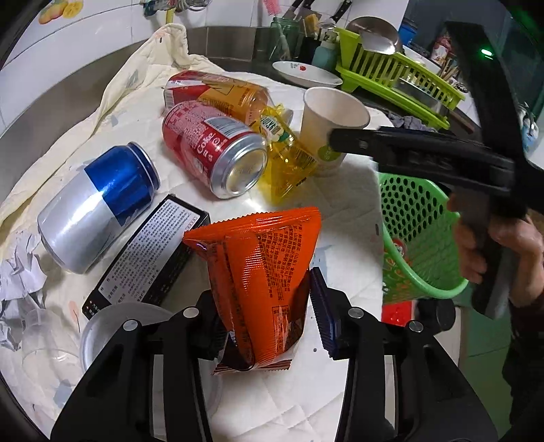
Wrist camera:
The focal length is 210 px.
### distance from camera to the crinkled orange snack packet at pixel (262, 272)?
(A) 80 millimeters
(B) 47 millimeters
A

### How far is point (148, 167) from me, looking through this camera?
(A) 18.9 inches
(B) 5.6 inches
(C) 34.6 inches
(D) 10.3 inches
B

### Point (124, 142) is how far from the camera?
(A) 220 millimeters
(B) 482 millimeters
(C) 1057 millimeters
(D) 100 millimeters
A

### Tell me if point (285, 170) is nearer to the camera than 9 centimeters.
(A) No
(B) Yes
A

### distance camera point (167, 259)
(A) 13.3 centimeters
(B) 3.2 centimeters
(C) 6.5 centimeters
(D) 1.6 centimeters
A

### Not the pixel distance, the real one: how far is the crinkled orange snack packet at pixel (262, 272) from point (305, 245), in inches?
1.0 inches

